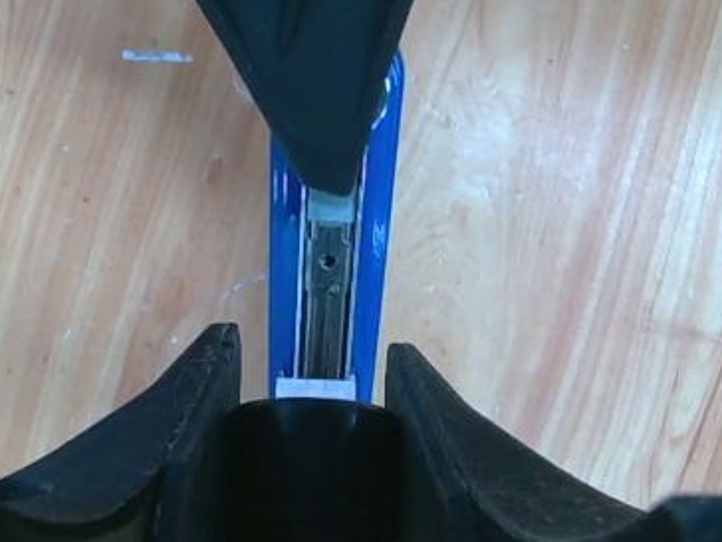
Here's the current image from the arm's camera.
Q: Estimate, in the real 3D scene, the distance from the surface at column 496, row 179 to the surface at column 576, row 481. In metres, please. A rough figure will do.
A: around 0.21 m
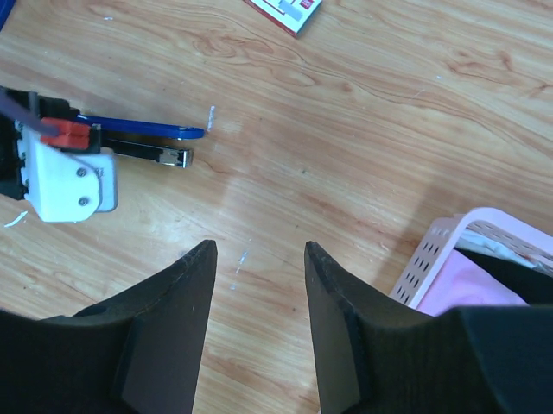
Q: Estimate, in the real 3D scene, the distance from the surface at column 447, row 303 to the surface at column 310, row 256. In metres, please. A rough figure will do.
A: around 0.17 m
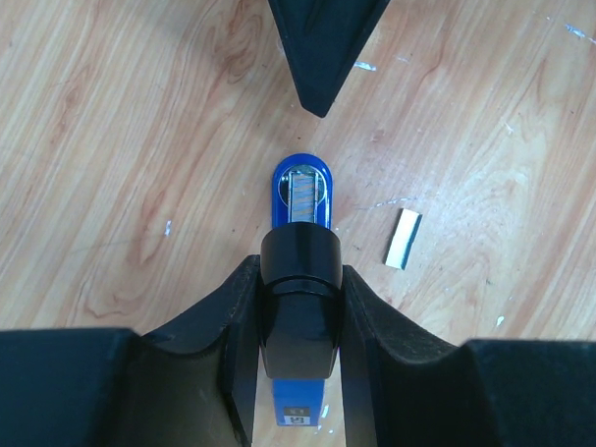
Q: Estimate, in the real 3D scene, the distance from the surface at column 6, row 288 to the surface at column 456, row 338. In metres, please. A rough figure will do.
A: around 0.29 m
